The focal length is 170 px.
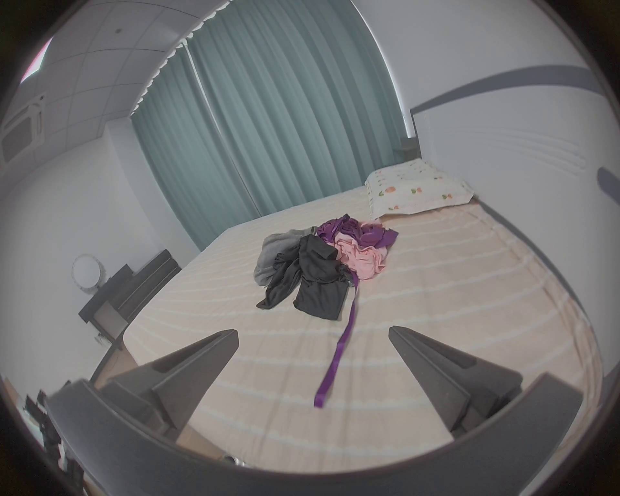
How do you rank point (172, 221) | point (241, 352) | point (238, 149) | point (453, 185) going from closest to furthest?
point (241, 352) < point (453, 185) < point (238, 149) < point (172, 221)

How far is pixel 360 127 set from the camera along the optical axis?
1.222 m

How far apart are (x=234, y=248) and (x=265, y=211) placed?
93.8 centimetres

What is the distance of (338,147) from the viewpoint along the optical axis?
1350mm

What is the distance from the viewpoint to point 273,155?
1.517 m

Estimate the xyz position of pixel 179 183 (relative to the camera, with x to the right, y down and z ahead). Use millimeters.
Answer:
(-1890, -941, 1951)

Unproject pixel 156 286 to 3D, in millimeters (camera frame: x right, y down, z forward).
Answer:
(-2297, 570, 1932)

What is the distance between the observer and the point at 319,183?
159.3 centimetres

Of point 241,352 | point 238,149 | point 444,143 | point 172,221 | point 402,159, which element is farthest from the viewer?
point 172,221

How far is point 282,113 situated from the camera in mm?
1261

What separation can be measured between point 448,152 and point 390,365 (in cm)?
90.9

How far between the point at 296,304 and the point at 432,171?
0.887 meters

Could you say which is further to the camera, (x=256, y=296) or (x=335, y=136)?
(x=335, y=136)

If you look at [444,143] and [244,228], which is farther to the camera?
[244,228]

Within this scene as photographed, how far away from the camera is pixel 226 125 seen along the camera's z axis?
140.1cm

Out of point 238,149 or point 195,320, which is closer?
point 195,320

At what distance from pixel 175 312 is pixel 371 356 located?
894 millimetres

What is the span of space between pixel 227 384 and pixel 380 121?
1.846 m

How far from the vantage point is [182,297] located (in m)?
0.777

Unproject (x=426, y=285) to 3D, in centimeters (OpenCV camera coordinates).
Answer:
(27.7, 8.8, 34.1)

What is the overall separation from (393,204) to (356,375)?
606 millimetres

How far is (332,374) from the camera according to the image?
0.876ft

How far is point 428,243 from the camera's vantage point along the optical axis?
448mm
